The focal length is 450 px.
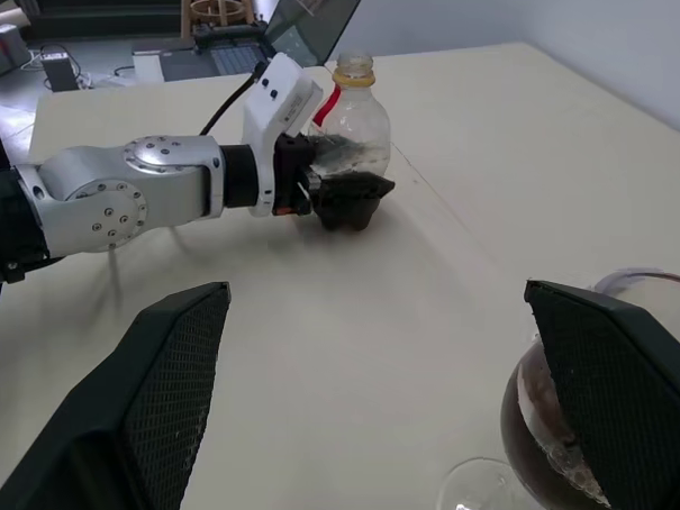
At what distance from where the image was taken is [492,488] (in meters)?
0.257

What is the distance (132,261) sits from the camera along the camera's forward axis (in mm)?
361

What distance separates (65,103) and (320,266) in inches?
16.52

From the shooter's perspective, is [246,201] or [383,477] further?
[246,201]

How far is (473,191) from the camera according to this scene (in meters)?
0.464

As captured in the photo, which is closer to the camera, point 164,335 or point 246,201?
point 164,335

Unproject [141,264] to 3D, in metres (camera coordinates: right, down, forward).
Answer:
(-0.163, 0.008, 0.359)

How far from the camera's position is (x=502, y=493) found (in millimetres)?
255

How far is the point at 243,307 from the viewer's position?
0.336 metres

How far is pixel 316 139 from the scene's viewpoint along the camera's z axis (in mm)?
351

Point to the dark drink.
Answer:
(541, 476)

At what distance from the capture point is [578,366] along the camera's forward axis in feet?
0.274

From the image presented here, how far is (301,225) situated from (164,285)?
0.426 ft

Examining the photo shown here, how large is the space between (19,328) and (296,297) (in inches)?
7.88

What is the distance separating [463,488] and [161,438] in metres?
0.240

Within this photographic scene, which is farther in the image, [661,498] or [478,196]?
[478,196]

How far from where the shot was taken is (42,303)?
1.075 ft

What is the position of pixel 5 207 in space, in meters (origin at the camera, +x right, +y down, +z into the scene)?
(-0.193, -0.028, 0.248)
